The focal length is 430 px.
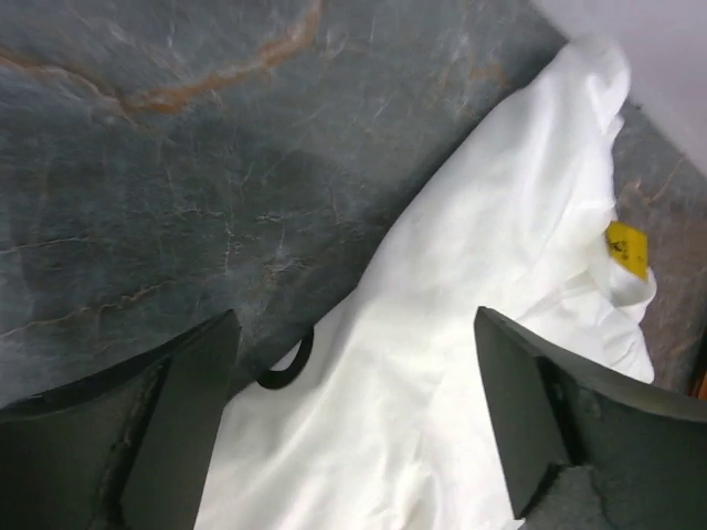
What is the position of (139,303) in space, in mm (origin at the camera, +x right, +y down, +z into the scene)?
(-71, 12, 139)

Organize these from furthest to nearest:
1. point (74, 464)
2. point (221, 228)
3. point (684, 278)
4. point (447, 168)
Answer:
1. point (684, 278)
2. point (447, 168)
3. point (221, 228)
4. point (74, 464)

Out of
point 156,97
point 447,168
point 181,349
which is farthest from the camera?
point 447,168

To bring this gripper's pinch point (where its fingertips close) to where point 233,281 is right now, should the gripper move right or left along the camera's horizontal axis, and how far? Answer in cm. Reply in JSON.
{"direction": "left", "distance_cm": 4.4}

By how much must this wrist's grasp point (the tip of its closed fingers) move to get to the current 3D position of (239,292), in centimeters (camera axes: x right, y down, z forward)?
(-4.2, -0.9, 0.9)

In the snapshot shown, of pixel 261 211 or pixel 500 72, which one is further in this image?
pixel 500 72

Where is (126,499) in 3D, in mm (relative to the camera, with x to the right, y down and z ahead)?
(-43, 43, 79)

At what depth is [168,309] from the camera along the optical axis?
14.5cm

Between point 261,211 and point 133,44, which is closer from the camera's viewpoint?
point 133,44

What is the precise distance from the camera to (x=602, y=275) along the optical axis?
29.1 centimetres

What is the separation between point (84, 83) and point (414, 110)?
0.121 m

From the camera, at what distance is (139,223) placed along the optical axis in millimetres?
134

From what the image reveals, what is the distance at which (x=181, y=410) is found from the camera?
10.2cm

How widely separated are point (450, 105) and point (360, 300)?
99 millimetres

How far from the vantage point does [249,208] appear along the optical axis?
0.153 meters

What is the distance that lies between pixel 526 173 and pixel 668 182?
231 mm

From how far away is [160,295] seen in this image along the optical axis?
0.467 ft

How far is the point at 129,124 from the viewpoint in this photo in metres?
0.126

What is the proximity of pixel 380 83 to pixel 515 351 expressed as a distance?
0.118 meters

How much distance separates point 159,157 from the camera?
0.133m

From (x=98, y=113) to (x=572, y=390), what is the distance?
0.138 meters

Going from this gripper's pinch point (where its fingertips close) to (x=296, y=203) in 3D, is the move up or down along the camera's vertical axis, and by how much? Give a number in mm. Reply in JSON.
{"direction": "up", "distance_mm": 42}

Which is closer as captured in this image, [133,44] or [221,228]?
[133,44]

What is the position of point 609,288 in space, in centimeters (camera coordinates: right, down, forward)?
(17.5, 1.6, 30.2)

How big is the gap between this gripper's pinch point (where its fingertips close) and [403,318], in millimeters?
36

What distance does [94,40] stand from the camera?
117 mm

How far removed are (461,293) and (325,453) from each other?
9.0 centimetres
